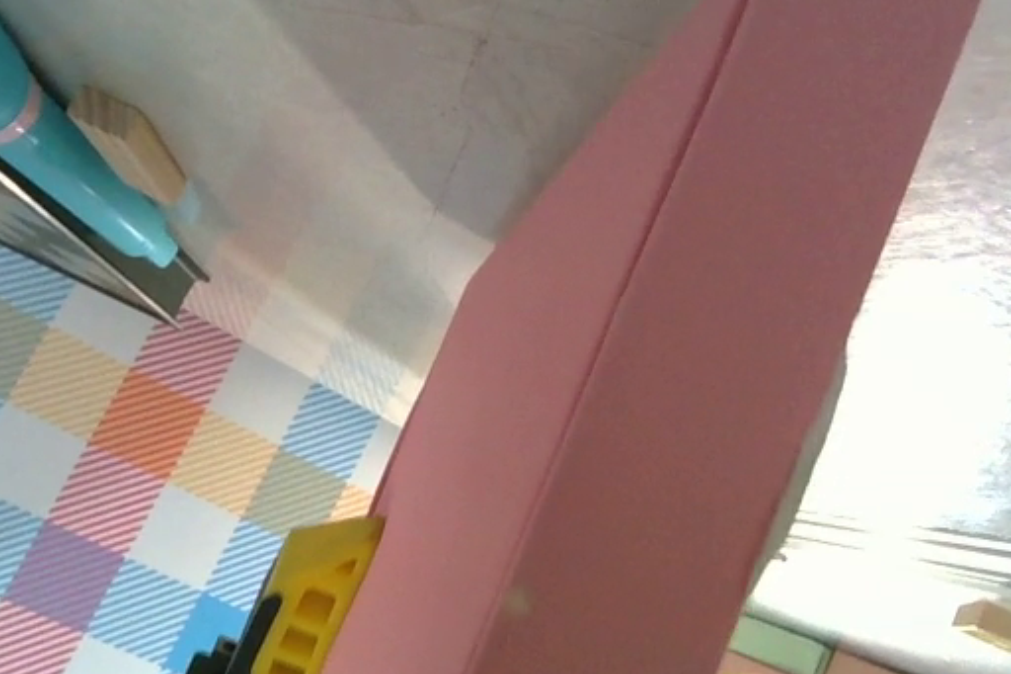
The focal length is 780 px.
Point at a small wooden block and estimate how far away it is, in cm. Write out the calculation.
Position in the image: (119, 131)
Endpoints: (82, 87), (178, 200)
Span in pixels = √((178 - 82)² + (200 - 87)²) = 148 px
Real span ≈ 6.5 cm
Distance from the camera = focal length · real span / span in pixels = 780 · 6.5 / 148 = 34.3 cm
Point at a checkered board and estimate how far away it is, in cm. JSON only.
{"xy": [40, 487], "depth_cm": 77.8}
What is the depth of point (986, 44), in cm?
11.9
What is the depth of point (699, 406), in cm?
9.4
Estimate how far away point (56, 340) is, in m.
0.78
